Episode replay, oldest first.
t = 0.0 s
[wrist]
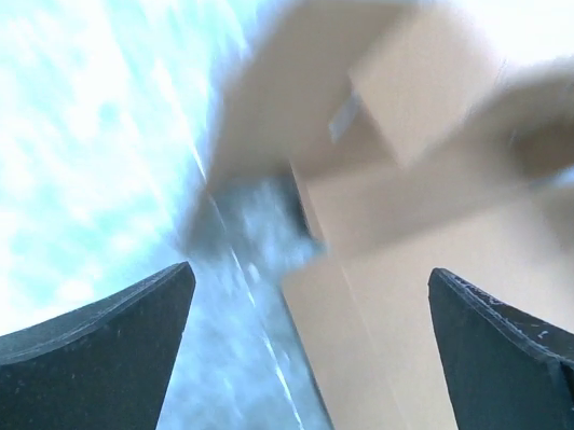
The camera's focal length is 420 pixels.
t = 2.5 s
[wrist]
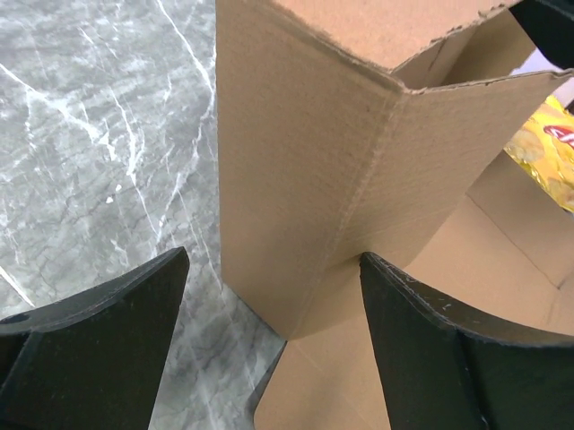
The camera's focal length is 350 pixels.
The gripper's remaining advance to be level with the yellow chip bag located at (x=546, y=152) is 23 centimetres.
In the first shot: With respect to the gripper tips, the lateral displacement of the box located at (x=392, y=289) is 6 centimetres to the right.
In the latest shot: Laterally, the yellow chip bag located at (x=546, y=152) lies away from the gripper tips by 30 centimetres to the right.
